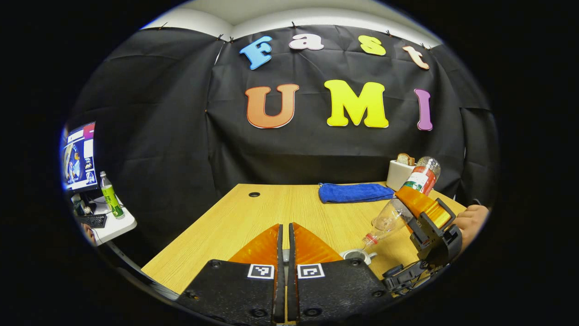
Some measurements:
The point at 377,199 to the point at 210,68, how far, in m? 1.346 meters
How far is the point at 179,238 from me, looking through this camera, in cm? 25.9 centimeters
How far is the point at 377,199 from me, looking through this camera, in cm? 53.2 centimeters
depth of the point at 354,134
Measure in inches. 27.2 inches
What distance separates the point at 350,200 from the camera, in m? 0.540 meters
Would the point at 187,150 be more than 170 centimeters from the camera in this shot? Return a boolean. false
